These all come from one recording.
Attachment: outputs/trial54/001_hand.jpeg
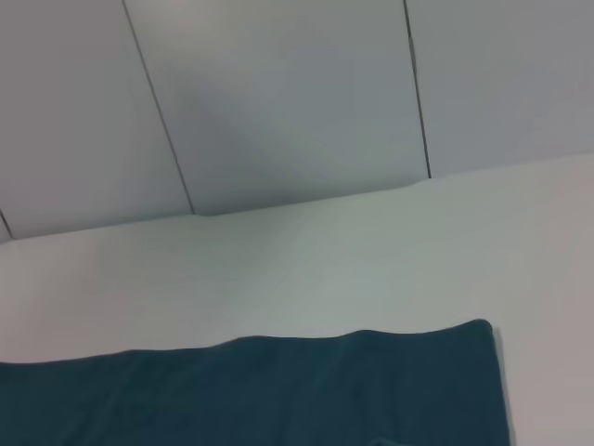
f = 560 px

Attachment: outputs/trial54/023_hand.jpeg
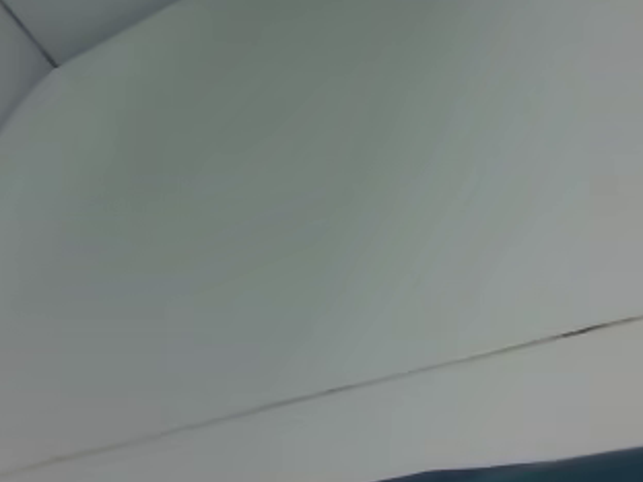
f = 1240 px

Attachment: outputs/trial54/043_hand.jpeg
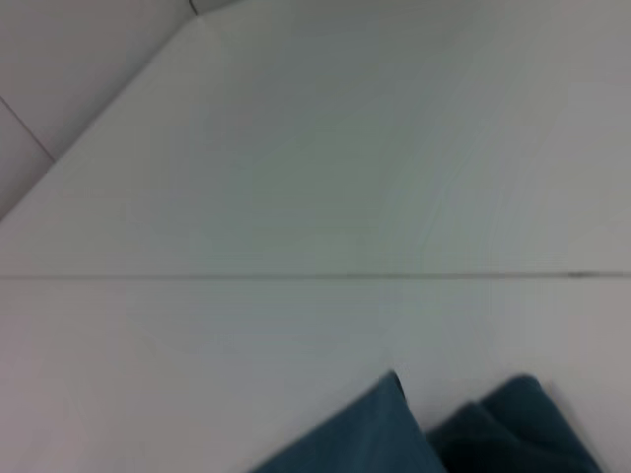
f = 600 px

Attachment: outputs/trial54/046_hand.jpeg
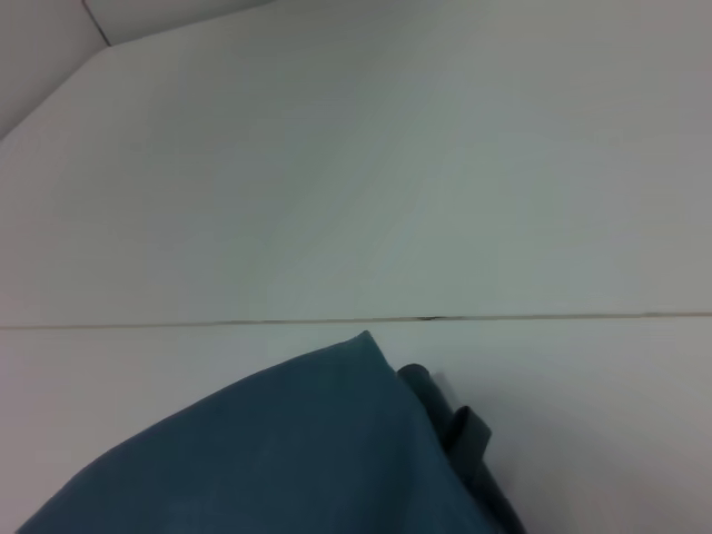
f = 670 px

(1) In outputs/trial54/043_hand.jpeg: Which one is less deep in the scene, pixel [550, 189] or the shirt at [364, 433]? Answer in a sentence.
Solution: The nearer one is the shirt at [364, 433].
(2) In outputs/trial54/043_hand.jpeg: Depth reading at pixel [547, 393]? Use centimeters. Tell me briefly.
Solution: Roughly 28.7 centimetres from the viewpoint.
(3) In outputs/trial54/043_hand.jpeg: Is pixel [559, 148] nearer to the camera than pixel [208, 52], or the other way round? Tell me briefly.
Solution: Closer: pixel [559, 148]
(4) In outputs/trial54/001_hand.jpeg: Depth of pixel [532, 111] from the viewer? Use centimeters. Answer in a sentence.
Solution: The depth is 76.3 centimetres.
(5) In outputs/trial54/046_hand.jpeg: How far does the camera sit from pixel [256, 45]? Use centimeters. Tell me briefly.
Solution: Looks like 85.2 centimetres.
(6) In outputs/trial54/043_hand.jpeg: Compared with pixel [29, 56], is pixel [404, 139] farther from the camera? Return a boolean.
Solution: false
